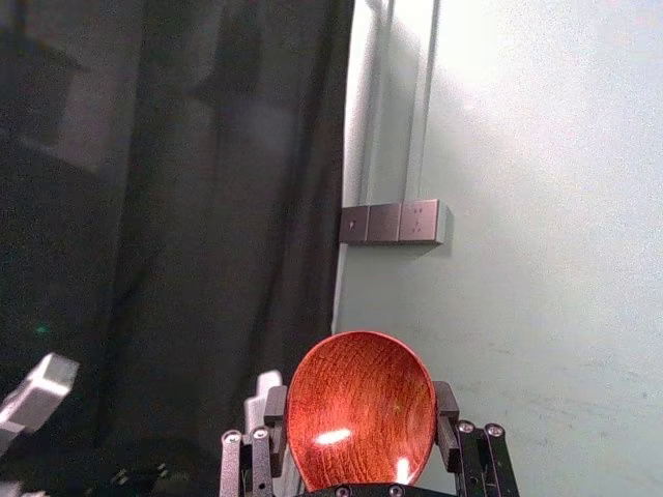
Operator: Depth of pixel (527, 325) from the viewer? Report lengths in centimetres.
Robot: approx. 71.6 cm
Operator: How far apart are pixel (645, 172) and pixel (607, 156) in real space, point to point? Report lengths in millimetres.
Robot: approx. 61 mm
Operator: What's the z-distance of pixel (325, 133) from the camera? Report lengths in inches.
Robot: approx. 40.1 in
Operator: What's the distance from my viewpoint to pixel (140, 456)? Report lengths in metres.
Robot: approx. 0.792 m
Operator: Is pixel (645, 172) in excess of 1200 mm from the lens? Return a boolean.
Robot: false
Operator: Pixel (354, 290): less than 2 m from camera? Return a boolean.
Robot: true
